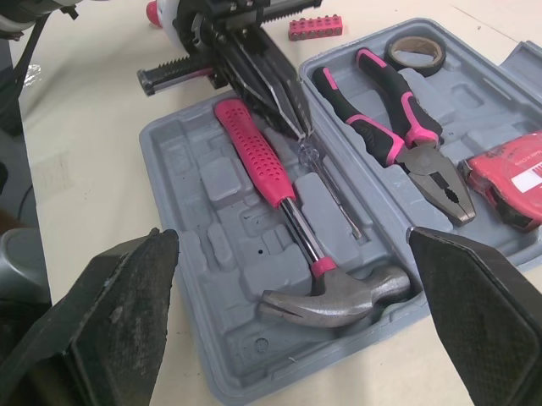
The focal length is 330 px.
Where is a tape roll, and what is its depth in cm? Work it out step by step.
Position in the image: (405, 52)
Edge pixels: (386, 47), (444, 61)
Span in pixels = √((444 − 386)² + (61 − 47)²) = 60 px
True span ≈ 4.4 cm
Depth = focal length × true span / span in pixels = 330 × 4.4 / 60 = 24.2 cm
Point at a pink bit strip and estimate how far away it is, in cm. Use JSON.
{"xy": [398, 145], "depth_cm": 20.0}
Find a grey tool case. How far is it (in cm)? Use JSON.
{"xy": [240, 253], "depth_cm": 18.5}
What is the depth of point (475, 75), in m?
0.229
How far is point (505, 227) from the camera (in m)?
0.176
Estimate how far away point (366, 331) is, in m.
0.152
